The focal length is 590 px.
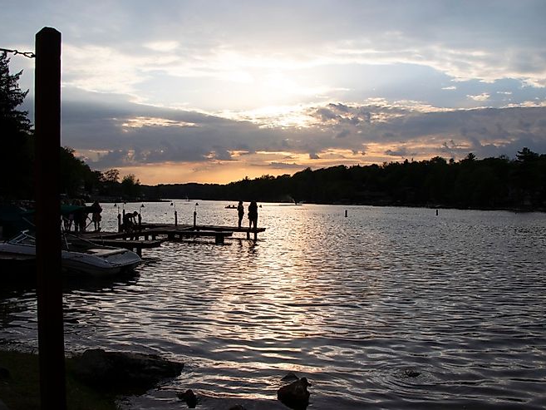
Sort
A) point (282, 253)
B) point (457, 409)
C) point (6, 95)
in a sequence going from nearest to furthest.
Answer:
1. point (457, 409)
2. point (282, 253)
3. point (6, 95)

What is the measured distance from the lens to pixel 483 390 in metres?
9.65

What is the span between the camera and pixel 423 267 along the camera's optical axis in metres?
27.1

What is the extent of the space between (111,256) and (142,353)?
11354mm

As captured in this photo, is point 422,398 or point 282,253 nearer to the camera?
point 422,398

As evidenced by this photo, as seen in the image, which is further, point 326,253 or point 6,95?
point 6,95

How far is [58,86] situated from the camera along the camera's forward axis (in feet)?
17.5

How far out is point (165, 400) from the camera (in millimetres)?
8647

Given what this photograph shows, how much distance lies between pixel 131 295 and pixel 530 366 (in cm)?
1129

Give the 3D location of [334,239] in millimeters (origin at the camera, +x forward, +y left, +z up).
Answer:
(47931, -5015, -2788)

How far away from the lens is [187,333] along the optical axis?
12.8 metres

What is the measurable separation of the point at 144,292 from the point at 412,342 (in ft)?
29.9

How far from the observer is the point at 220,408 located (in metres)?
8.42

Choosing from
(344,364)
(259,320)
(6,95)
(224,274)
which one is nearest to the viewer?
(344,364)

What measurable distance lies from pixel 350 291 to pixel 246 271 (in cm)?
618

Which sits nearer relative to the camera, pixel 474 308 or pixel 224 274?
pixel 474 308

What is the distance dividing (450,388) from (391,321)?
4.92 meters

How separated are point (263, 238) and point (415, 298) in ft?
95.4

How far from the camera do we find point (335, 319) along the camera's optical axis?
1470 cm

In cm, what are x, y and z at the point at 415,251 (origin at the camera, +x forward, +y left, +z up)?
(3613, -872, -286)

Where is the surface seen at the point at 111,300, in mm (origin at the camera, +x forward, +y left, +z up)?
(16763, 4644, -2754)

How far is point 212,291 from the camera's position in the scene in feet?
61.3

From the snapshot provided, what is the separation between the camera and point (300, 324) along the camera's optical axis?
45.9 ft
